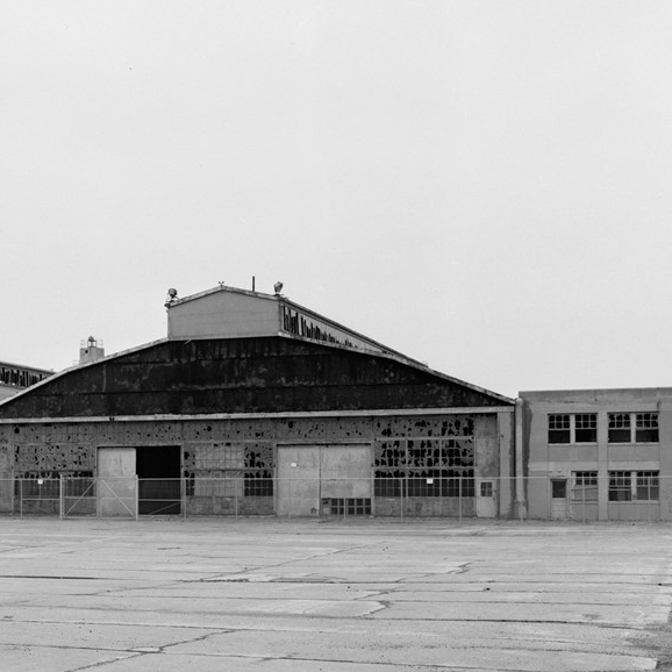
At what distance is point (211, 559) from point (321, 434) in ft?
85.7

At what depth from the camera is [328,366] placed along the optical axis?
56.7 metres

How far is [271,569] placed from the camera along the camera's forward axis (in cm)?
2760

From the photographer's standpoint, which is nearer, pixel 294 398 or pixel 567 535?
pixel 567 535

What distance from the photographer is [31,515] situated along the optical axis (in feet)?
198

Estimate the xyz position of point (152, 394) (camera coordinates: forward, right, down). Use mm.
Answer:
(59289, -9453, 3032)

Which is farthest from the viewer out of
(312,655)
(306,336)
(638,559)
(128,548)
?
(306,336)

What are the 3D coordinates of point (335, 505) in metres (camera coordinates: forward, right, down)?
(56.10, -0.03, 8.26)

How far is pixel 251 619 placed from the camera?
17664 mm

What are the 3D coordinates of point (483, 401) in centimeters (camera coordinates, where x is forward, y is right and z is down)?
(5407, 691, 309)

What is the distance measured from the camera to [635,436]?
52.4 meters

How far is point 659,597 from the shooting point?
20.1 m

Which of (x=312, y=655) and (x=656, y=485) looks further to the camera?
(x=656, y=485)

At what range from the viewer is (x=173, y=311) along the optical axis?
59.7 metres

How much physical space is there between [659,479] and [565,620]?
1440 inches

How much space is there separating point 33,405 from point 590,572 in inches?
1660

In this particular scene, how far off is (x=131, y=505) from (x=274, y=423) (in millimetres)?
8603

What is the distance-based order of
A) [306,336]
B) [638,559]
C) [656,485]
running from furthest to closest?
[306,336] → [656,485] → [638,559]

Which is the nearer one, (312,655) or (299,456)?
(312,655)

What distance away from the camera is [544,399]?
53.4 metres

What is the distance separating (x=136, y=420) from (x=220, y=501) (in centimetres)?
616

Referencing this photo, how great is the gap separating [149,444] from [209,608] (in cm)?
4091

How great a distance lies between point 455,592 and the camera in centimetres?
2118
